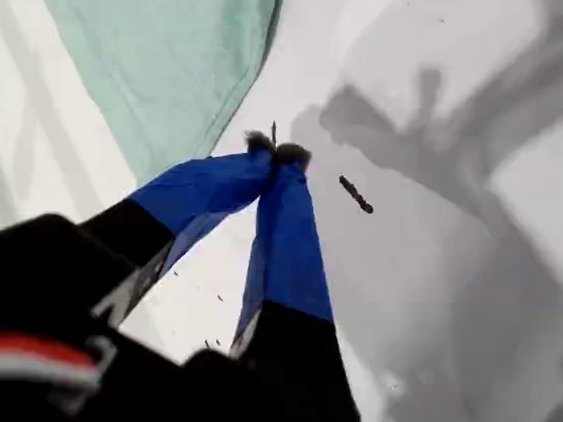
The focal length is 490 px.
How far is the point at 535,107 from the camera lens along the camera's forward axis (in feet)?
0.47

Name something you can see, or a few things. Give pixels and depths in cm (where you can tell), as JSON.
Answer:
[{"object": "shirt", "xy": [179, 54]}, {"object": "small dark fleck", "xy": [355, 193], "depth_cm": 18.8}]

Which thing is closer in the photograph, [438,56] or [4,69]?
[438,56]

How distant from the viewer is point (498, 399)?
16.1cm

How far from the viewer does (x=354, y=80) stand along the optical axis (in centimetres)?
18.0

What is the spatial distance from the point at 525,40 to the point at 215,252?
0.17 meters

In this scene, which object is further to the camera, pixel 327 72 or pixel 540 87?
pixel 327 72

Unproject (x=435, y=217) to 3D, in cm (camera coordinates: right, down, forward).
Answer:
(5.1, 0.2, 16.7)

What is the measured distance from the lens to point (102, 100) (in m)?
0.31

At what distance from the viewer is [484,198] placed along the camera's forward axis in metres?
0.15

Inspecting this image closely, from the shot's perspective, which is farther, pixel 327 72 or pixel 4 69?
pixel 4 69

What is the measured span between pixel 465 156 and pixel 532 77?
0.03 meters

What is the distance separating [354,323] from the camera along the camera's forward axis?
0.646 ft

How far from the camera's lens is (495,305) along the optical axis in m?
0.16

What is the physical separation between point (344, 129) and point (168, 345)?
18.4 cm

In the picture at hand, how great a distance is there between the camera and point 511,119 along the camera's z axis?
0.480 feet

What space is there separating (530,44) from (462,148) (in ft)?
0.11

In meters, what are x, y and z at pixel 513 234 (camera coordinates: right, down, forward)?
(0.069, 0.007, 0.151)
